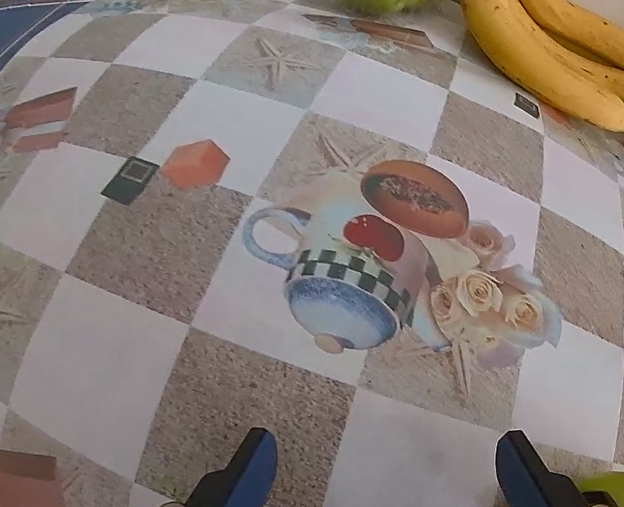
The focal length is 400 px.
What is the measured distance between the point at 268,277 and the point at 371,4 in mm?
226

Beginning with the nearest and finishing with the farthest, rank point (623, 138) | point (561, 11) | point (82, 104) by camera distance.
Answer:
point (82, 104) → point (561, 11) → point (623, 138)

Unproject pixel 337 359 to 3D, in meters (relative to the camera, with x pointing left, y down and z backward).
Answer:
(-0.009, 0.039, -0.141)

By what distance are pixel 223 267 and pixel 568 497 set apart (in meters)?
0.139

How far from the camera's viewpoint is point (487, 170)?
0.193m

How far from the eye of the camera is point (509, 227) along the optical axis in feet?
0.583

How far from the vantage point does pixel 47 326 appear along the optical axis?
0.445 feet

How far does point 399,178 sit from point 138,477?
168mm

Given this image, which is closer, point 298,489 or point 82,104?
point 298,489

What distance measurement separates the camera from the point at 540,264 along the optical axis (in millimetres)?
171

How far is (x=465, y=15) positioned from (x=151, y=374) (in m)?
0.297

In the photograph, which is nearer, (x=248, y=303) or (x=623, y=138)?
(x=248, y=303)

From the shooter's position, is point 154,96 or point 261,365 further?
point 154,96

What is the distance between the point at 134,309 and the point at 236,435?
0.062 metres

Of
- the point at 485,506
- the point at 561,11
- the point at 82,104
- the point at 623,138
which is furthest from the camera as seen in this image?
the point at 623,138

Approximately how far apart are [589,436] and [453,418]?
7.3 cm

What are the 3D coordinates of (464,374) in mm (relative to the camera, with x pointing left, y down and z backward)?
(-60, 47, -142)

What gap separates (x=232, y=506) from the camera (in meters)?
0.069

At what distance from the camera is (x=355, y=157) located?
0.610 ft

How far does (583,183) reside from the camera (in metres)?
0.202

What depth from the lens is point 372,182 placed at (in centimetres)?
18.0

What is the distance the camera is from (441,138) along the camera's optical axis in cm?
19.9

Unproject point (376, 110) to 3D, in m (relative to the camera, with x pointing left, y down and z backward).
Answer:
(-0.032, -0.079, -0.203)
